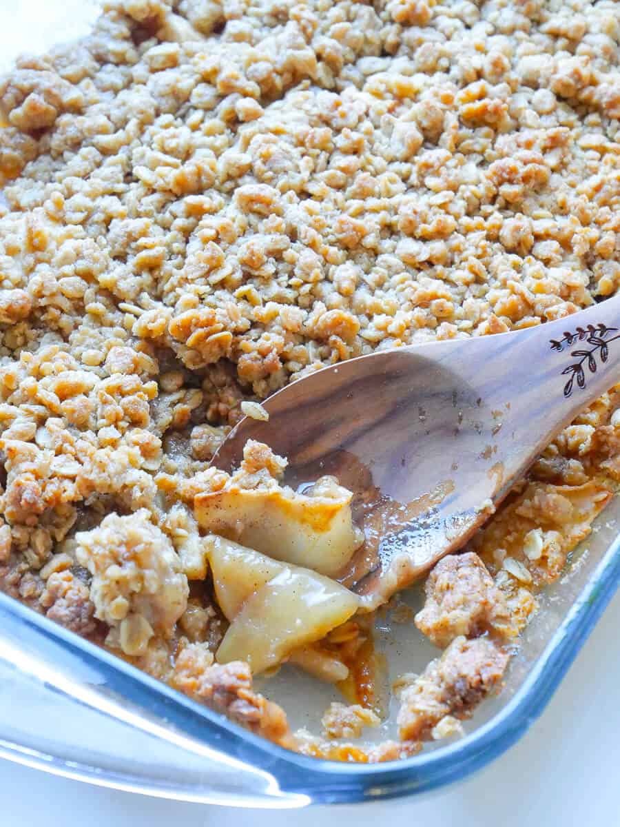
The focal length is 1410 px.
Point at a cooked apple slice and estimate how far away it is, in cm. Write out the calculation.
Position in the image: (285, 522)
Edges: (194, 504), (361, 537)
Size in the image = sqrt((361 - 194)^2 + (537 - 504)^2) = 170 px
Actual size: about 4.4 cm
Distance = focal length * actual size / size in the image = 1410 * 4.4 / 170 = 36.5 cm
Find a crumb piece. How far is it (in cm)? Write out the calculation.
Position in the image: (133, 579)
Edges: (115, 513), (145, 649)
Size in the image = sqrt((145 - 115)^2 + (649 - 513)^2) = 139 px
Actual size: about 3.3 cm
Distance = focal length * actual size / size in the image = 1410 * 3.3 / 139 = 33.5 cm
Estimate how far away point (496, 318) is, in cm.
38.7
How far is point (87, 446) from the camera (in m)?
0.357
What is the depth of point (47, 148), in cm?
41.6
